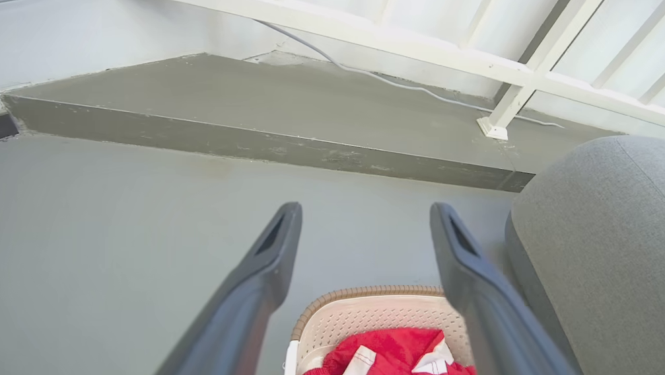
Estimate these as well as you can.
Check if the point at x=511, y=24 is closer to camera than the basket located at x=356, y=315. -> Nope
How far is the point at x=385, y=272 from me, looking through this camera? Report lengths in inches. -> 22.6
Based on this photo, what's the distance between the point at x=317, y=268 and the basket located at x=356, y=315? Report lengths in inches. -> 5.7
